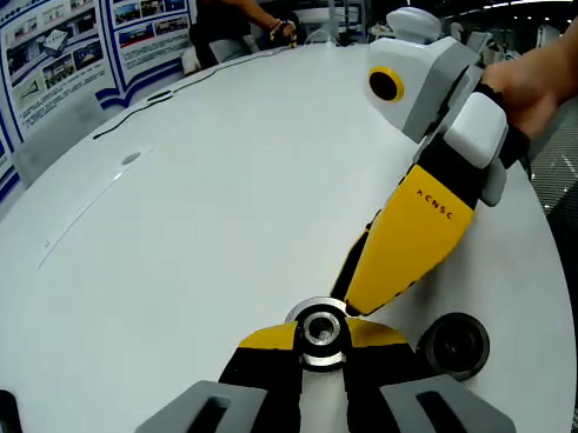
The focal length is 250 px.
Input: how far away is the white table at (x=171, y=251) from the camera in this shot
[A] 14.2 cm
[B] 20.5 cm
Output: B
Input: Tell me how far into the scene the small metal wheel at (x=321, y=327) sits, measured from the camera.
[A] 12.5 cm
[B] 7.8 cm
[C] 3.1 cm
[D] 4.9 cm
Output: A
Input: i need the depth for the spot at (x=168, y=248)
[A] 13.2 cm
[B] 8.5 cm
[C] 20.7 cm
Output: C
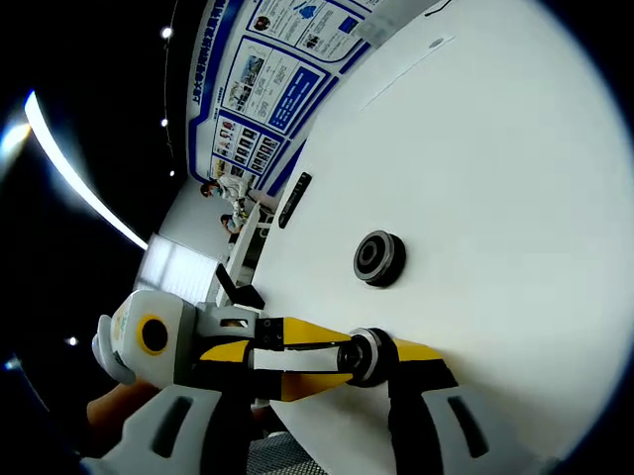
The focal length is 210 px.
Input: how far away is the spot at (x=245, y=80) from the camera in this shot
[A] 173.6 cm
[B] 115.5 cm
Output: A
Input: Tell me how far into the scene the metal wheel at (x=367, y=357) sits, measured from the camera.
[A] 5.5 cm
[B] 2.6 cm
[C] 24.6 cm
[D] 11.6 cm
Output: D
Input: i need the depth for the spot at (x=256, y=102)
[A] 884.0 cm
[B] 203.4 cm
[C] 424.0 cm
[D] 1843.1 cm
Output: B
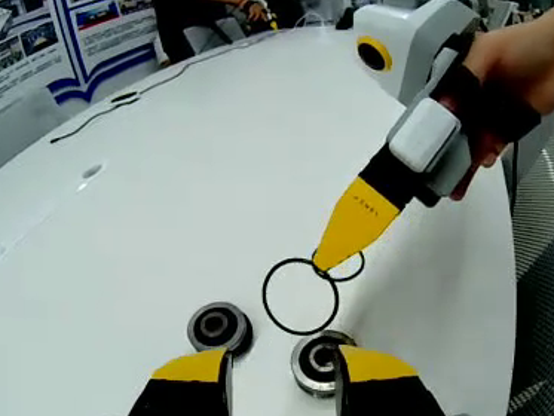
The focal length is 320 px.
Input: how far away is the spot at (x=183, y=94) from the camera in this shot
[A] 37.7 cm
[B] 151.3 cm
[C] 75.5 cm
[D] 303.3 cm
Output: C
Input: Tell me how far into the scene the spot at (x=52, y=280) sits, measured from the camera.
[A] 42.7 cm
[B] 18.7 cm
[C] 28.3 cm
Output: C
Input: i need the depth for the spot at (x=388, y=303)
[A] 6.8 cm
[B] 12.0 cm
[C] 21.1 cm
[D] 37.2 cm
Output: C
